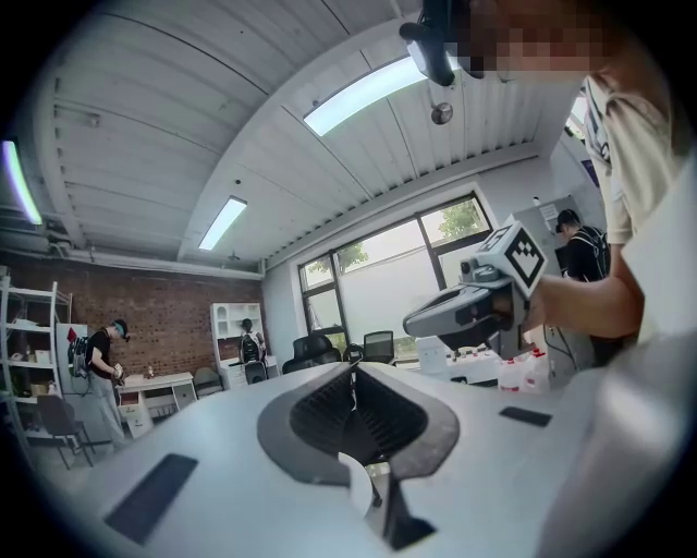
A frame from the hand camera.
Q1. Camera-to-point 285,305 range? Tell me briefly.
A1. It's roughly 3.35 meters from the lens.

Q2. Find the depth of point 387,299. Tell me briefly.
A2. The camera is 2.63 meters from point 387,299.

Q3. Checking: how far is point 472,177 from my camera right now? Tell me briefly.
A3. It's about 1.73 meters away.

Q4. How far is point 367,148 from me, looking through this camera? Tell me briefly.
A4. About 1.49 meters.

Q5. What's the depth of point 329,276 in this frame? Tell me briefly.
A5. Approximately 3.24 meters.

